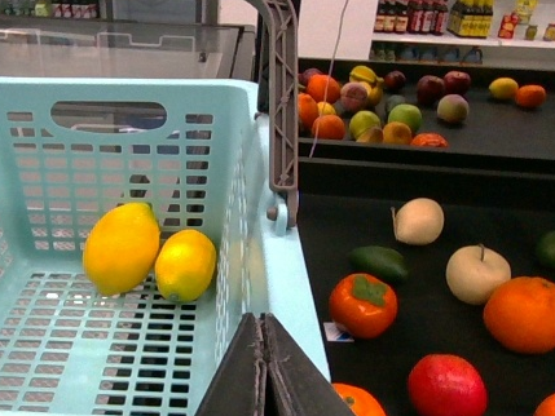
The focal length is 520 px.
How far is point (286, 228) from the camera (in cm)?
25.1
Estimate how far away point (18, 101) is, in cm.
46.8
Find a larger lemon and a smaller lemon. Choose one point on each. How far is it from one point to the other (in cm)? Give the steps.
Larger lemon: at (123, 242), depth ≈ 46.2 cm
Smaller lemon: at (186, 261), depth ≈ 46.0 cm
Offset in the image plane ≈ 5.9 cm
Depth offset = 46.2 - 46.0 = 0.2 cm
Distance = √(offset in the image plane² + depth offset²) = √(5.9² + 0.2²) = 5.9 cm
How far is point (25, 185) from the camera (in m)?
0.500
